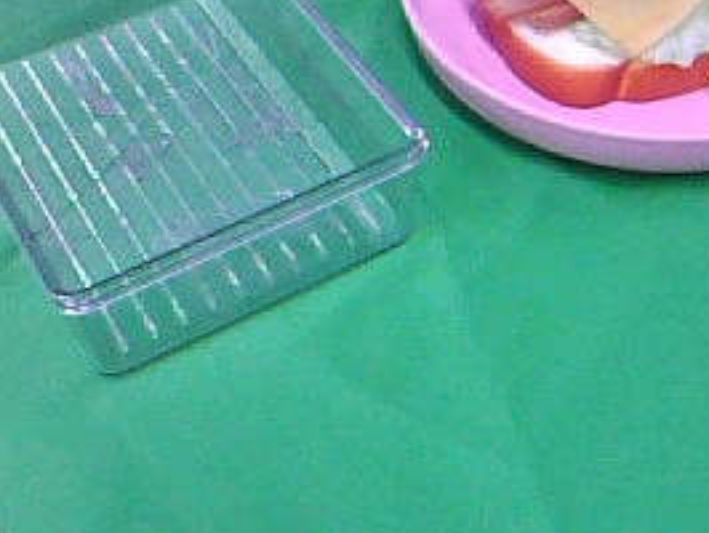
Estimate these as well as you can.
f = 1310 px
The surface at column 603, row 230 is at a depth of 0.471 m.
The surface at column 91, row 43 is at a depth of 0.556 m.
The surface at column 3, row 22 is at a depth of 0.546 m.
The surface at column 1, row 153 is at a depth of 0.517 m.
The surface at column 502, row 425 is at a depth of 0.422 m.
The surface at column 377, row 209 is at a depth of 0.455 m.
